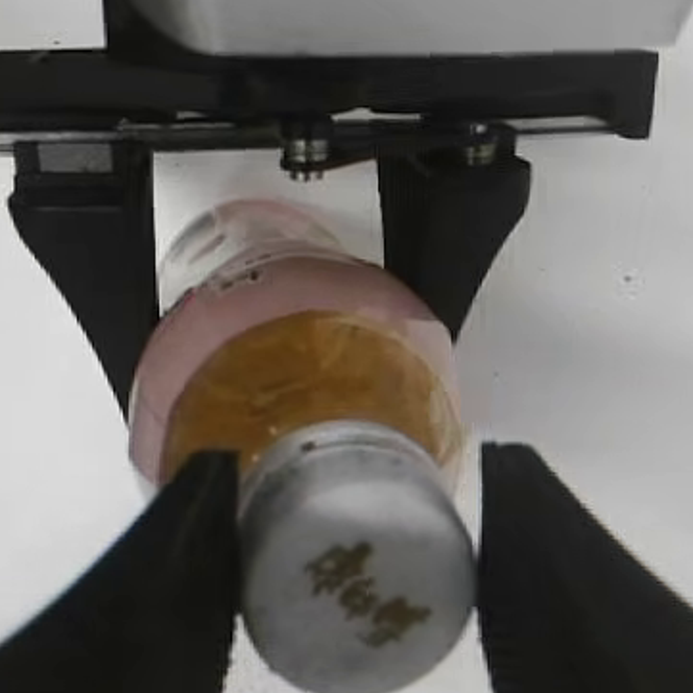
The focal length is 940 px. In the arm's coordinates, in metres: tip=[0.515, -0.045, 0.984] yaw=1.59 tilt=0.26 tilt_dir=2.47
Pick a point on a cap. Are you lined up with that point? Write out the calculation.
Cap: at (358, 553)
Where the gripper would land: (364, 523)
Error right in the picture ≈ -0.004 m
Error up in the picture ≈ 0.002 m
Picture right, in the arm's axes = (cos(yaw), sin(yaw)) = (cos(1.59), sin(1.59)) = (-0.019, 1.000)
Picture up, in the arm's axes = (-sin(yaw), cos(yaw)) = (-1.000, -0.019)
Move = error right × picture right + error up × picture up = -0.004 × (-0.019, 1.000) + 0.002 × (-1.000, -0.019) = (-0.002, -0.004) m
Target = tip + move = (0.515, -0.045) + (-0.002, -0.004) = (0.513, -0.049) m
Length of the move = √((-0.002)² + (-0.004)²) = 0.004 m
Lined up (within 0.02 m)? 0.004 < 0.02, so yes
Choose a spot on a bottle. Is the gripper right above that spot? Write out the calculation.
Bottle: at (294, 356)
Where the gripper would land: (364, 523)
Error right in the picture ≈ -0.006 m
Error up in the picture ≈ 0.015 m
Picture right, in the arm's axes = (cos(yaw), sin(yaw)) = (cos(1.59), sin(1.59)) = (-0.019, 1.000)
Picture up, in the arm's axes = (-sin(yaw), cos(yaw)) = (-1.000, -0.019)
Move = error right × picture right + error up × picture up = -0.006 × (-0.019, 1.000) + 0.015 × (-1.000, -0.019) = (-0.015, -0.006) m
Target = tip + move = (0.515, -0.045) + (-0.015, -0.006) = (0.500, -0.051) m
Length of the move = √((-0.015)² + (-0.006)²) = 0.016 m
Lined up (within 0.02 m)? 0.016 < 0.02, so yes
